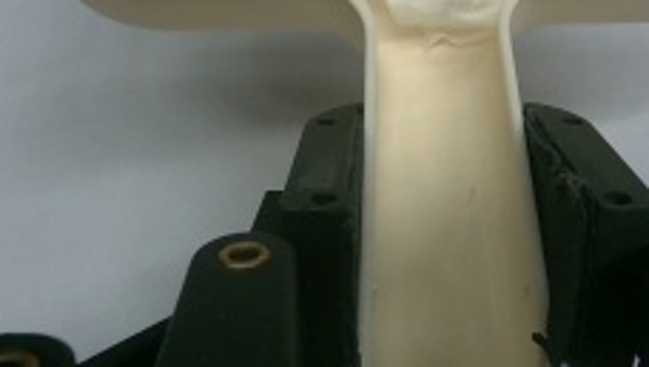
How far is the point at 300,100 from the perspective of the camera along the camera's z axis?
0.692 feet

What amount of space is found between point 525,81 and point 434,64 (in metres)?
0.12

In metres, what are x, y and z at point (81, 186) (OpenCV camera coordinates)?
(-0.075, 0.000, 0.200)

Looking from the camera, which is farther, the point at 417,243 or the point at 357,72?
the point at 357,72

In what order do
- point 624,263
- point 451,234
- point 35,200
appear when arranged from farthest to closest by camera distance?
point 35,200 → point 451,234 → point 624,263

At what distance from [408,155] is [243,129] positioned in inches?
4.56

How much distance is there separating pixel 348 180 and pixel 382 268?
0.02m

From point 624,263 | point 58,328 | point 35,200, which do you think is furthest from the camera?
point 35,200

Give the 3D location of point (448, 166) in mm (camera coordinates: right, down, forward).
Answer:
(20, -3, 96)

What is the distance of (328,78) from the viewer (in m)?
0.22

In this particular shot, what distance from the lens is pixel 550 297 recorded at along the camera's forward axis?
0.08 meters

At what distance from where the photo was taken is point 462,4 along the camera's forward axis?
0.11 metres

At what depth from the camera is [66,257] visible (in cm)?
18.7

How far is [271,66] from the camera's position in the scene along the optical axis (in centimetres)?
22.1

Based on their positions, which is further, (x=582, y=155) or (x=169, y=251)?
(x=169, y=251)

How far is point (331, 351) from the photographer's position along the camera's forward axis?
79mm

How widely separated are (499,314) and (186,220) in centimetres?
12.2

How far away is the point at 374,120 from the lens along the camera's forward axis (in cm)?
9.5

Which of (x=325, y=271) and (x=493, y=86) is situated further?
(x=493, y=86)

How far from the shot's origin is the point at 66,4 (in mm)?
250

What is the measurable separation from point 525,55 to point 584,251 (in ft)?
0.51

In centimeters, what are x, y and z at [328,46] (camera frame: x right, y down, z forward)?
(0.2, -5.0, 22.4)
